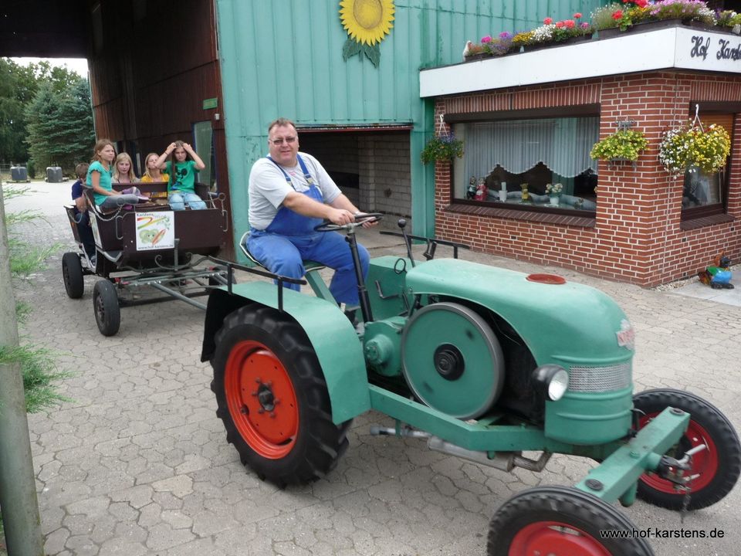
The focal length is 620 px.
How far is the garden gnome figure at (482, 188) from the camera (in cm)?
953.1
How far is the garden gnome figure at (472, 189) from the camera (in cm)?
972.7
